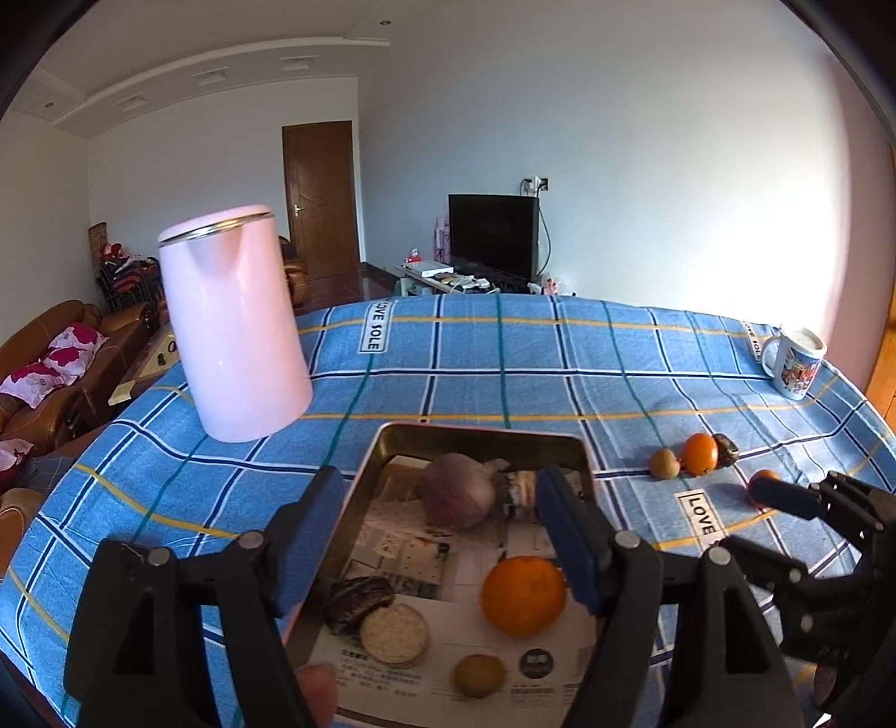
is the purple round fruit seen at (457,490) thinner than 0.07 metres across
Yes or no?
yes
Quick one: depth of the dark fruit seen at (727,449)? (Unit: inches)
9.0 inches
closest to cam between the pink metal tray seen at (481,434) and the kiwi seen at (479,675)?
the kiwi
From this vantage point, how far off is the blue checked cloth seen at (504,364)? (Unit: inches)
15.4 inches
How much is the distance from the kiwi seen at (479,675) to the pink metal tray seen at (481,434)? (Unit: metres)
0.161 metres
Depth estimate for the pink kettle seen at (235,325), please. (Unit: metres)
0.256 metres
